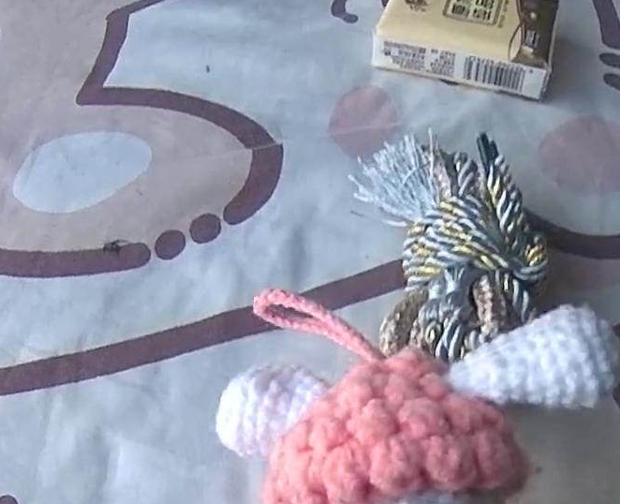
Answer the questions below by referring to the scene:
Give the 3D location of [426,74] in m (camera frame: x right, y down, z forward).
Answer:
(0.048, -0.079, 0.298)

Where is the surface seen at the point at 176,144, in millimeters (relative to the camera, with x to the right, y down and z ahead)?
(-56, -47, 289)

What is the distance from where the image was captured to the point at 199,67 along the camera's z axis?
0.317 meters

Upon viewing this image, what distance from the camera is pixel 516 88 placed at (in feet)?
0.941

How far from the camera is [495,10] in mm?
289

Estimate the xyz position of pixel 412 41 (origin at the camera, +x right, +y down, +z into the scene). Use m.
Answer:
(0.040, -0.091, 0.287)

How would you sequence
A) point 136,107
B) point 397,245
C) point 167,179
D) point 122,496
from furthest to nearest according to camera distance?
point 136,107 > point 167,179 > point 397,245 > point 122,496

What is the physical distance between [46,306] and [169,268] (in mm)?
50

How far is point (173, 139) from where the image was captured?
0.292 meters

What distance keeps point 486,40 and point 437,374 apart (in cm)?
19.1

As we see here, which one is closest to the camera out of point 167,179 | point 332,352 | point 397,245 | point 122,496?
point 122,496

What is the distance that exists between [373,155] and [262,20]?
110 millimetres

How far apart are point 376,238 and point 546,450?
0.097 meters

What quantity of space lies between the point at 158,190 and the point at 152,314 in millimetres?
54

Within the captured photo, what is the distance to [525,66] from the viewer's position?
27.6 cm

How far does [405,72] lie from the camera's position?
0.304 metres

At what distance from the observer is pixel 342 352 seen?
0.757 ft

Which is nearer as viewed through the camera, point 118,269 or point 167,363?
point 167,363

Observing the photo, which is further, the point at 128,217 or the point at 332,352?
the point at 128,217

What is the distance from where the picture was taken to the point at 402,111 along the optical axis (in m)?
0.290

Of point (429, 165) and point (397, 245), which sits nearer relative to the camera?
point (429, 165)

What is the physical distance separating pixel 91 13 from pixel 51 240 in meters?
0.154

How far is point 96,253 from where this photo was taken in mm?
264
